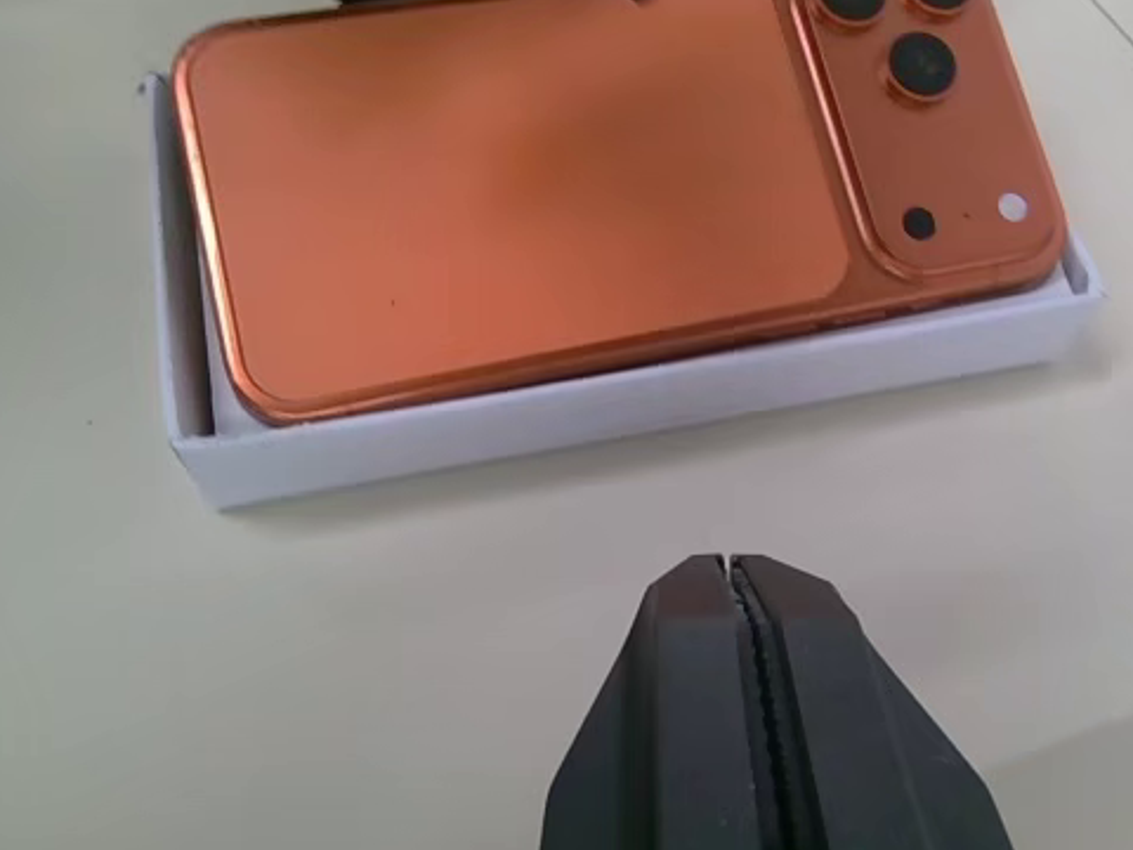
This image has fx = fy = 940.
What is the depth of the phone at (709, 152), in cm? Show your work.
Actual span: about 15.9 cm
Edge pixels: (201, 232), (1024, 104)
Span in the image = sqrt((1024 - 201)^2 + (232 - 104)^2) = 833 px
Depth = focal length * actual span / span in the image = 940 * 15.9 / 833 = 17.9 cm
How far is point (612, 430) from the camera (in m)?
0.18
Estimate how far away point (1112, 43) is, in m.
0.26
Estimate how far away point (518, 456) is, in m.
0.18
